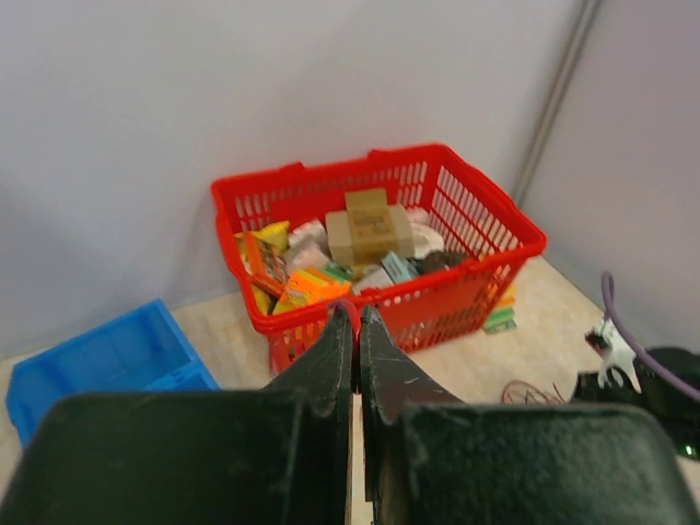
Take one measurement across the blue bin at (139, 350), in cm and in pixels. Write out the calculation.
Physical size ≈ 25.1 cm
Edge pixels: (7, 397), (189, 343)
Size in pixels = √((189 - 7)² + (397 - 343)²) = 190 px
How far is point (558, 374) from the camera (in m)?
0.744
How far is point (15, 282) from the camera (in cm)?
64.6
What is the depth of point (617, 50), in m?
0.764
